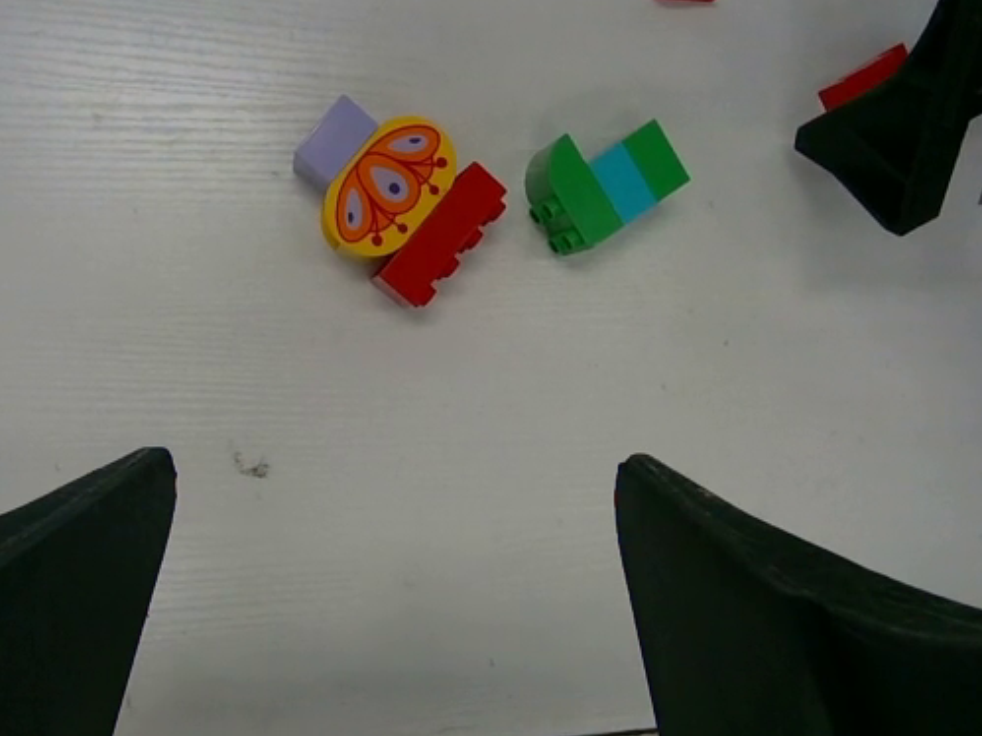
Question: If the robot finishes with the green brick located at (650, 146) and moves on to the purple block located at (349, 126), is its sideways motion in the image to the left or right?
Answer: Left

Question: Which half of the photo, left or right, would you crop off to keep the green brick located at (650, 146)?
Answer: Left

